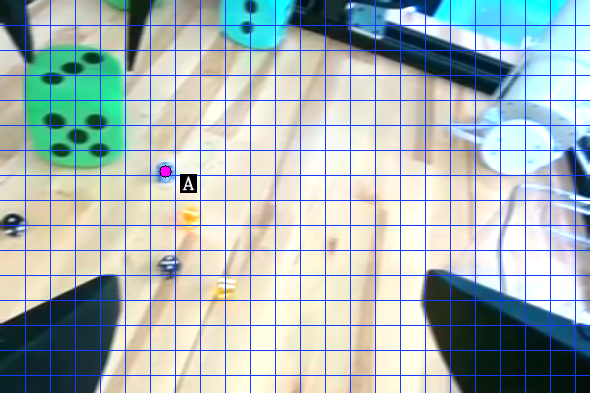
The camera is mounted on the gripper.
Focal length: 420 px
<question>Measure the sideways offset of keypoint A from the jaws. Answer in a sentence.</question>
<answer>To line the gripper up with keypoint A, it needs to move 8.2 cm to the left.</answer>
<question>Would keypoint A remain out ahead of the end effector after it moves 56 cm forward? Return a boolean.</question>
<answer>false</answer>
